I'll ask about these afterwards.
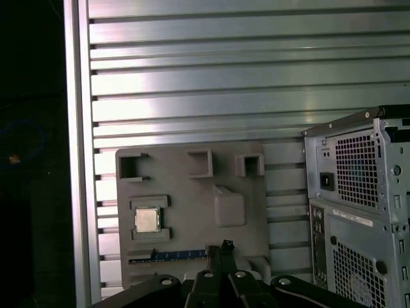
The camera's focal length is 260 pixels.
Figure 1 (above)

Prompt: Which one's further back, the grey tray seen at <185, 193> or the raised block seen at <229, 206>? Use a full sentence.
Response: Ranking the grey tray seen at <185, 193> and the raised block seen at <229, 206> by depth, the farther comes out as the grey tray.

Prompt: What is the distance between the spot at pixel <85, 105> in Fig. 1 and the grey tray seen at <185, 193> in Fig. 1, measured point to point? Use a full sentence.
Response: Measured in 3D, the distance from the spot at pixel <85, 105> in Fig. 1 to the grey tray seen at <185, 193> in Fig. 1 is 8.0 in.

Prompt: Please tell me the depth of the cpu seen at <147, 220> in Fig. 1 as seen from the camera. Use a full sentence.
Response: The camera sees the cpu seen at <147, 220> in Fig. 1 at a depth of 14.2 in.

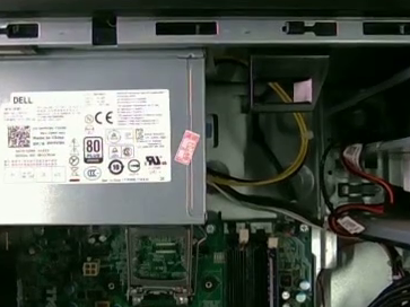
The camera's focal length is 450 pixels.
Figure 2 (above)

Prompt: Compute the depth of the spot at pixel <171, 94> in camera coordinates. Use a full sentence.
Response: The depth at the spot at pixel <171, 94> is 8.1 in.

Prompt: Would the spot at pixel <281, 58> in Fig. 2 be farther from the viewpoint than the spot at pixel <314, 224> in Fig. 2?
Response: No.

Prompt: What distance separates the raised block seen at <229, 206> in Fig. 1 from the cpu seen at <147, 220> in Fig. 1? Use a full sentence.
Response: The estimated distance from the cpu seen at <147, 220> in Fig. 1 to the raised block seen at <229, 206> in Fig. 1 is 6.6 in.

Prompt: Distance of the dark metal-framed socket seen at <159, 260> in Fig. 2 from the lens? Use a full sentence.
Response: The dark metal-framed socket seen at <159, 260> in Fig. 2 sits 13.3 in from the camera.

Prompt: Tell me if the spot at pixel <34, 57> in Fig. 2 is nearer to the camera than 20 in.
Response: Yes.

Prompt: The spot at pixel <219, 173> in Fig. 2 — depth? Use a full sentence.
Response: The distance from the camera to the spot at pixel <219, 173> in Fig. 2 is 13.0 in.

